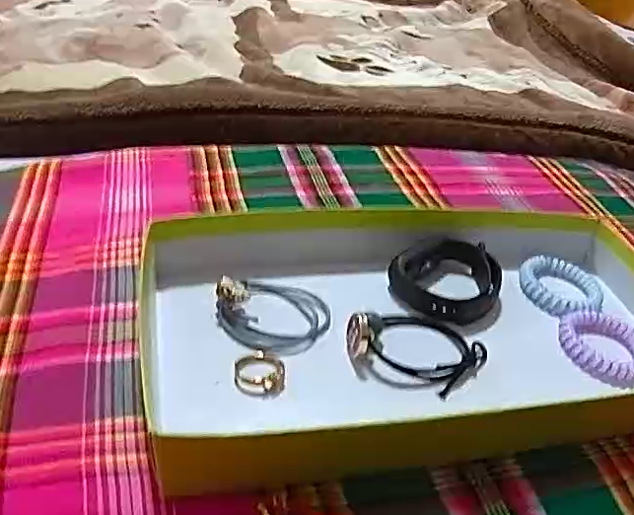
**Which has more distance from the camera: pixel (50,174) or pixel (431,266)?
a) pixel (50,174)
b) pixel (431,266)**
a)

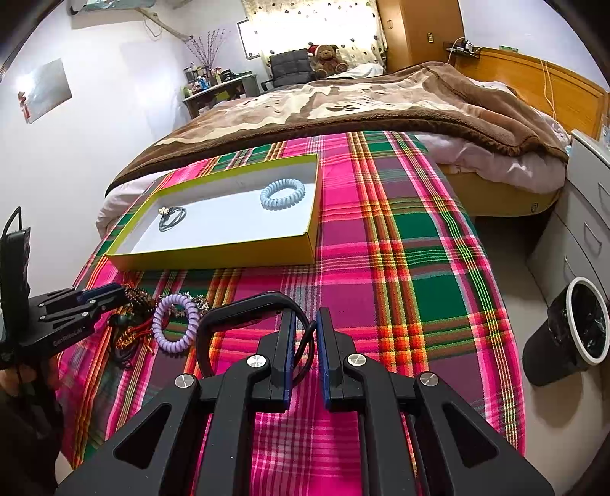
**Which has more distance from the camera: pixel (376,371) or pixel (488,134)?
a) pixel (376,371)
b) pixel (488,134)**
b)

